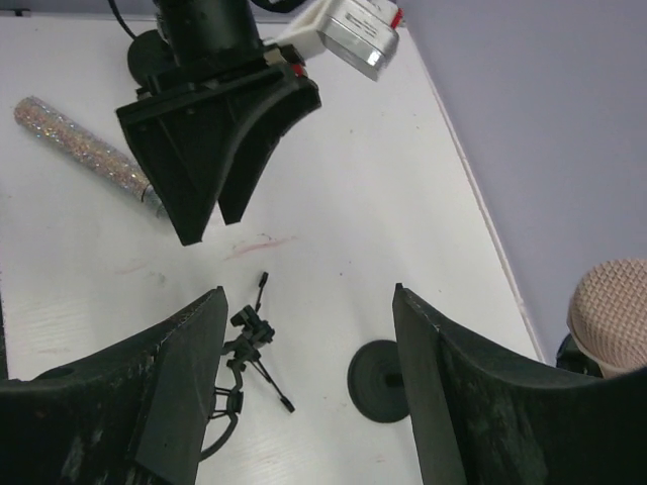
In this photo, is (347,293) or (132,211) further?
(347,293)

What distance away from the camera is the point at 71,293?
46.7cm

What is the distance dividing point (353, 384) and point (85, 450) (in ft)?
1.631

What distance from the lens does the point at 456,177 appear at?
2.329 ft

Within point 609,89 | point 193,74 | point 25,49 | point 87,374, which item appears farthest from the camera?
point 25,49

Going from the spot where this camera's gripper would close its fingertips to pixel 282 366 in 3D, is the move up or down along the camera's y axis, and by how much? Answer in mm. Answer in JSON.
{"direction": "down", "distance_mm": 139}

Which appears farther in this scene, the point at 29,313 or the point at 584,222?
the point at 584,222

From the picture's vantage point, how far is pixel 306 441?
1.632 ft

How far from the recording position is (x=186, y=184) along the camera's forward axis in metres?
0.235

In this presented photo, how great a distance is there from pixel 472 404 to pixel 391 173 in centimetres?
62.3

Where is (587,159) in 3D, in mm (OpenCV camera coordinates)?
(357, -117, 536)

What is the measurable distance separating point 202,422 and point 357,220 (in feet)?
1.693

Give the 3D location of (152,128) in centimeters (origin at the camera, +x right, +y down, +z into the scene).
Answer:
(-9.9, -6.6, 22.4)

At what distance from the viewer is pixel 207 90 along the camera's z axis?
0.212m

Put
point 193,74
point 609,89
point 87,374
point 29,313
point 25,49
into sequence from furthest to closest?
point 25,49
point 609,89
point 29,313
point 193,74
point 87,374

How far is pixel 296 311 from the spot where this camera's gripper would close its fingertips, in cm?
40.3

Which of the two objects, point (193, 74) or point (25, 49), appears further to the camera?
point (25, 49)

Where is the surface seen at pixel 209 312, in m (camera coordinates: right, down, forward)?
(-0.037, 0.022, 0.126)

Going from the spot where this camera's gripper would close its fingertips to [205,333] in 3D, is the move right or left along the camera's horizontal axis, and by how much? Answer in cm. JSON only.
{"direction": "left", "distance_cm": 3.1}

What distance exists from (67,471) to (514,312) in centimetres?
69.7

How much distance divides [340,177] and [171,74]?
1.372 ft

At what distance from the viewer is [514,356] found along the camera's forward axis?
8.3 centimetres

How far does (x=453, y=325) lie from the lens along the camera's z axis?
0.103m

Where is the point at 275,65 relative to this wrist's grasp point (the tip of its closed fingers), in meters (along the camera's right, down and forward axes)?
(-0.021, -0.114, 0.059)

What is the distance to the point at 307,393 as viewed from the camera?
51.6 centimetres

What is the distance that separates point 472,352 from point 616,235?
0.564 m

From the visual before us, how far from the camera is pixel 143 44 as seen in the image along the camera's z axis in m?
0.582
